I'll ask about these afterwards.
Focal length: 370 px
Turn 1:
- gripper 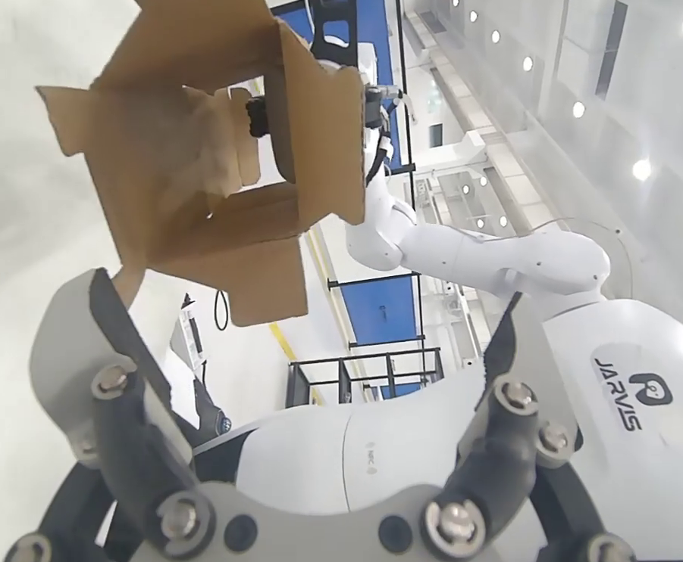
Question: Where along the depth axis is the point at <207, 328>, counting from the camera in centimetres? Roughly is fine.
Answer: 162 centimetres

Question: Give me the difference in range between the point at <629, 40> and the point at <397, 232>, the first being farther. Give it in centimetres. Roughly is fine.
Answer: 310 centimetres

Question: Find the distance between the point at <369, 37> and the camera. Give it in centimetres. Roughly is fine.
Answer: 260 centimetres

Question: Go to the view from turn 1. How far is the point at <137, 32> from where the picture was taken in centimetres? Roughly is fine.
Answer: 11 centimetres

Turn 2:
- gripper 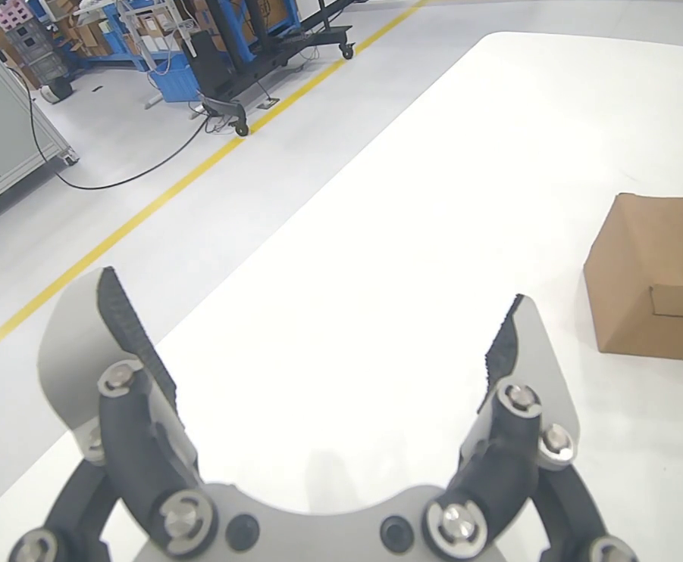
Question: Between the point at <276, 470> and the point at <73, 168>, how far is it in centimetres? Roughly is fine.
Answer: 295 centimetres

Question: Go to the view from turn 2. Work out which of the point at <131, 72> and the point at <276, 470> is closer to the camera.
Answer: the point at <276, 470>

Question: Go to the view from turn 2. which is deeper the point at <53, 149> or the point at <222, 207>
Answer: the point at <53, 149>

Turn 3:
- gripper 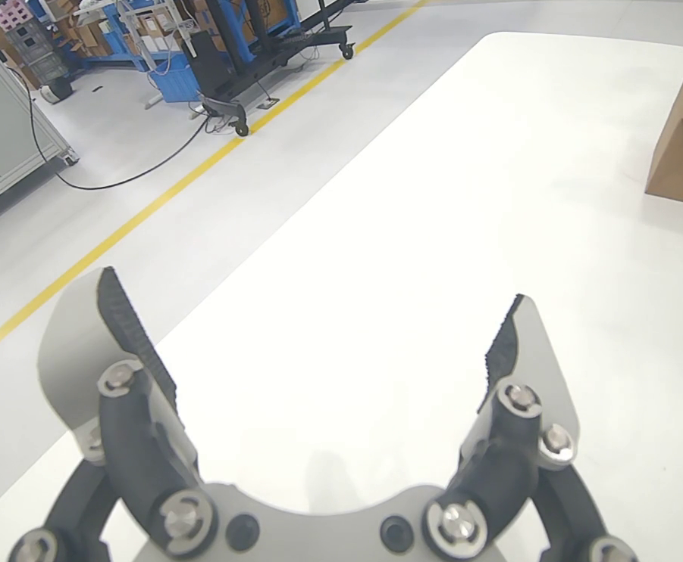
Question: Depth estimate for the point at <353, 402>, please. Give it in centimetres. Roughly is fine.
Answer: 27 centimetres

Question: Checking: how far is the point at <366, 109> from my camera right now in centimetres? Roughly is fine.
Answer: 186 centimetres

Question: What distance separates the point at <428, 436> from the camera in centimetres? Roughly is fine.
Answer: 25 centimetres

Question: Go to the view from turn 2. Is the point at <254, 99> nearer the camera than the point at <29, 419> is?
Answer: nope

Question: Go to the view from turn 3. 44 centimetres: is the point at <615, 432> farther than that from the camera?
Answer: nope

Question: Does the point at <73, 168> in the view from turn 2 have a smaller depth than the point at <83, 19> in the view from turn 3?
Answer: yep

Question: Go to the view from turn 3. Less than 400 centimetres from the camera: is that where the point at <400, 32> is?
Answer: yep

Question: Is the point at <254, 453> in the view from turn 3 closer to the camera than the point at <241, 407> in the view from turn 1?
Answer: yep

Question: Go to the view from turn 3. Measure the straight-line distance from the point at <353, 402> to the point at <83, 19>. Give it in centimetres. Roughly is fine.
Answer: 498 centimetres

